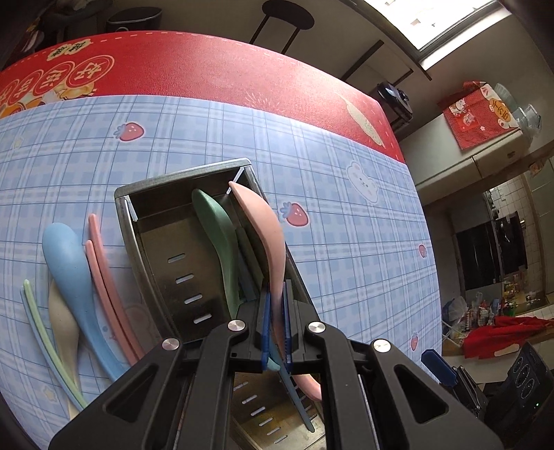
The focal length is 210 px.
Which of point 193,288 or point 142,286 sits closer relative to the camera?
point 142,286

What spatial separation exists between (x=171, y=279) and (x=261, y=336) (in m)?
0.094

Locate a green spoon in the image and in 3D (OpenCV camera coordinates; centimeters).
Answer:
(216, 239), at (-3.9, 0.6, 14.1)

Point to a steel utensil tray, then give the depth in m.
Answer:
[152, 249], 0.137 m

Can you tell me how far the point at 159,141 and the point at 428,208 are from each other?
88.60 inches

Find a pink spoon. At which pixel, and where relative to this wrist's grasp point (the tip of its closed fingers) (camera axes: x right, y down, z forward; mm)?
(265, 235), offset (-5, -32, -23)

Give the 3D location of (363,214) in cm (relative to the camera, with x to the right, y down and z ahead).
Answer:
(11.2, -2.0, 25.5)

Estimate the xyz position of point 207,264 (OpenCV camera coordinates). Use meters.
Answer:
(-0.051, 0.026, 0.153)

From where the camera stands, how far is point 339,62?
0.917 m

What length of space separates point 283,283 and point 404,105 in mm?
1194

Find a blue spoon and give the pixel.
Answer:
(71, 267)

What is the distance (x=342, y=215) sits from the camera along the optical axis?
0.773 feet

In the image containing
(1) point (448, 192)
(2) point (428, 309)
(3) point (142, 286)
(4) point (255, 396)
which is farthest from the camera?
(1) point (448, 192)

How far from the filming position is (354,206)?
0.824 feet

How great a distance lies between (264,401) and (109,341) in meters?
0.131

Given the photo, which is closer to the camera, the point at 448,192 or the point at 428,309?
the point at 428,309

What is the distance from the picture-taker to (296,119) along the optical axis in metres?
0.254

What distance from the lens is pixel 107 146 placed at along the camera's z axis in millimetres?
136

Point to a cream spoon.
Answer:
(62, 322)

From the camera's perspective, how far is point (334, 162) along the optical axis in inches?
10.20

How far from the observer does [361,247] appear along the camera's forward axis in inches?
9.30

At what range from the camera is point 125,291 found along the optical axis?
0.391 feet
